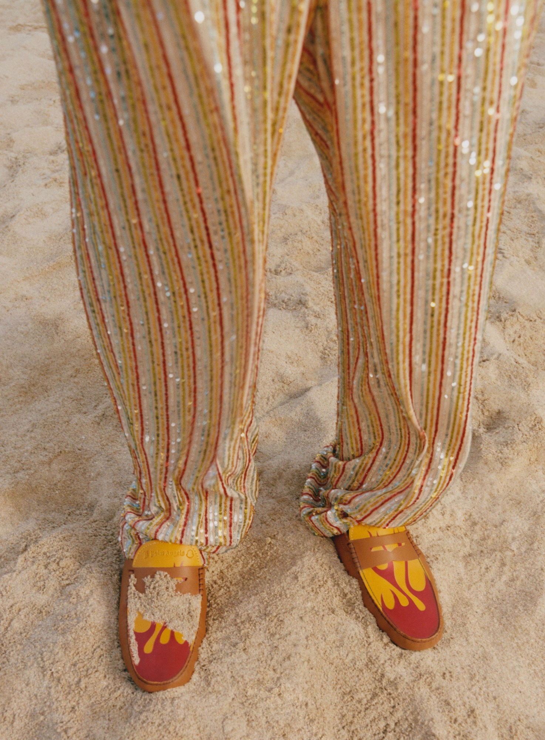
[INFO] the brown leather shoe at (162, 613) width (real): 10 centimeters
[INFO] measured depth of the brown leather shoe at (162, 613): 97 centimeters
